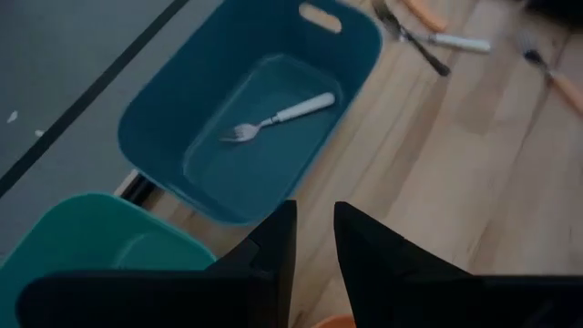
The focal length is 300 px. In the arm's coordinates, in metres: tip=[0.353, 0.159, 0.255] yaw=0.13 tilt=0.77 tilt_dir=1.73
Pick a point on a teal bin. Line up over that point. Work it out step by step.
Teal bin: pixel (260, 59)
Where the gripper would land: (308, 273)
Offset right in the picture: about -0.066 m
Offset up in the picture: about 0.294 m
Picture right, in the arm's axes = (cos(yaw), sin(yaw)) = (cos(0.13), sin(0.13)) = (0.992, 0.130)
Picture up, in the arm's axes = (-sin(yaw), cos(yaw)) = (-0.130, 0.992)
Move = offset right * picture right + offset up * picture up = -0.066 * (0.992, 0.130) + 0.294 * (-0.130, 0.992) = (-0.104, 0.283) m
New position = tip + move = (0.353, 0.159) + (-0.104, 0.283) = (0.249, 0.442) m
Distance to move = sqrt((-0.104)^2 + 0.283^2) = 0.302 m
Already lined up (within 0.02 m)? 0.302 >= 0.02, so no
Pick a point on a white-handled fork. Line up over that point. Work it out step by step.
White-handled fork: pixel (243, 132)
Where the gripper would land: (308, 273)
Offset right in the picture: about -0.085 m
Offset up in the picture: about 0.180 m
Picture right, in the arm's axes = (cos(yaw), sin(yaw)) = (cos(0.13), sin(0.13)) = (0.992, 0.130)
Picture up, in the arm's axes = (-sin(yaw), cos(yaw)) = (-0.130, 0.992)
Move = offset right * picture right + offset up * picture up = -0.085 * (0.992, 0.130) + 0.180 * (-0.130, 0.992) = (-0.108, 0.168) m
New position = tip + move = (0.353, 0.159) + (-0.108, 0.168) = (0.245, 0.327) m
Distance to move = sqrt((-0.108)^2 + 0.168^2) = 0.200 m
Already lined up (within 0.02 m)? 0.200 >= 0.02, so no
